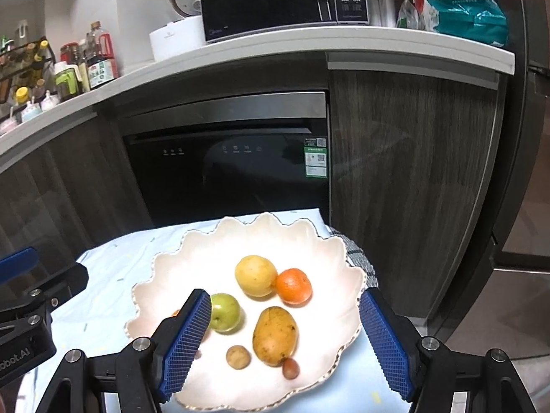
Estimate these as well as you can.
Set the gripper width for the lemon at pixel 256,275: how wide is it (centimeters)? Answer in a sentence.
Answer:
To fit around the lemon at pixel 256,275, the fingers should spread 5.3 centimeters.
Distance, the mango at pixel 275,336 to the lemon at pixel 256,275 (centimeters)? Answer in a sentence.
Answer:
Going straight from the mango at pixel 275,336 to the lemon at pixel 256,275 covers 8.3 centimeters.
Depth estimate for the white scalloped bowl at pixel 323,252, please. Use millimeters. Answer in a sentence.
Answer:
The camera is separated from the white scalloped bowl at pixel 323,252 by 337 millimeters.
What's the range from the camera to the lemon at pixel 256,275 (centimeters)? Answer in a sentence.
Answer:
The distance from the camera to the lemon at pixel 256,275 is 30.9 centimeters.
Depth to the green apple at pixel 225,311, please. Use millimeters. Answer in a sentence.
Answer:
The range from the camera to the green apple at pixel 225,311 is 279 millimeters.
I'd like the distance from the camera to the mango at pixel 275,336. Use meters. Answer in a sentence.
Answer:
The range from the camera to the mango at pixel 275,336 is 0.251 meters.
